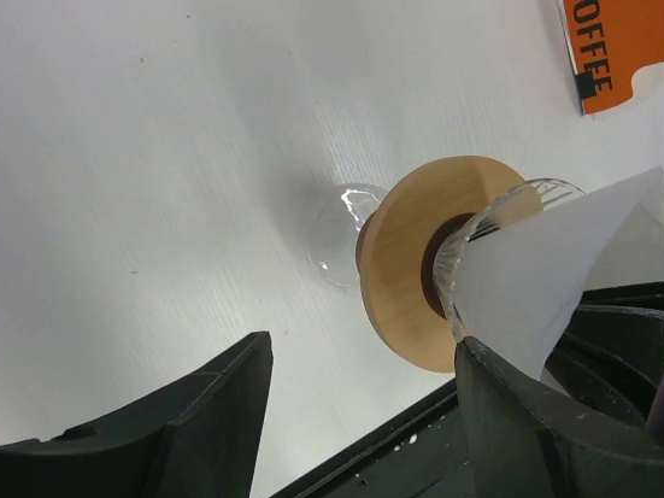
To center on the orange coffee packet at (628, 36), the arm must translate right.
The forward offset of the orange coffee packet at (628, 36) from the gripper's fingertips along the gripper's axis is 13.0 in.
